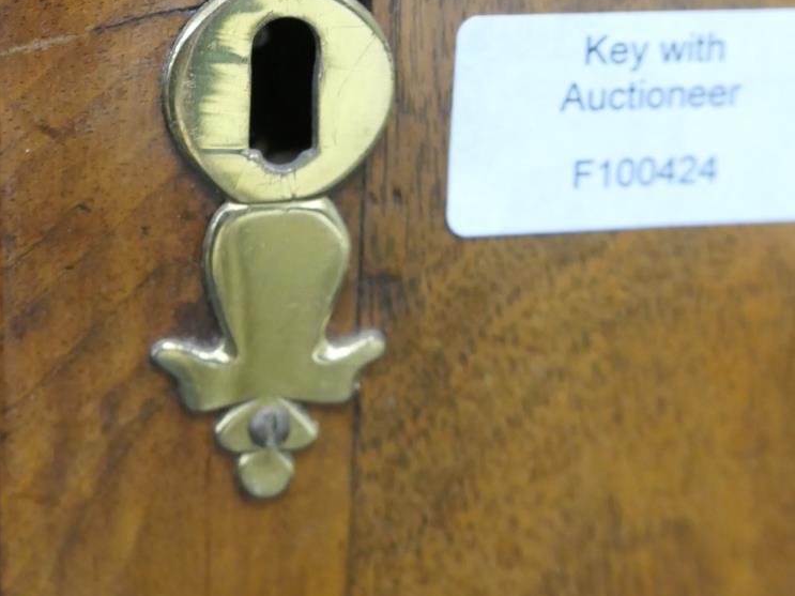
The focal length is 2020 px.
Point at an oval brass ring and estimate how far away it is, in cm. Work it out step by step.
Location: (229, 77)
Edge pixels: (170, 125), (390, 50)
Span in pixels = sqrt((390 - 170)**2 + (125 - 50)**2) = 232 px
Real span ~ 2.6 cm
Depth = focal length * real span / span in pixels = 2020 * 2.6 / 232 = 22.6 cm
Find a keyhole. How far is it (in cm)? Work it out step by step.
Location: (284, 90)
Edge pixels: (280, 164), (287, 16)
Span in pixels = sqrt((287 - 280)**2 + (164 - 16)**2) = 148 px
Real span ~ 1.7 cm
Depth = focal length * real span / span in pixels = 2020 * 1.7 / 148 = 23.2 cm
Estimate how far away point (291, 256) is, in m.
0.23
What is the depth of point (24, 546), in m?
0.23
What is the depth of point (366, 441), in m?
0.24
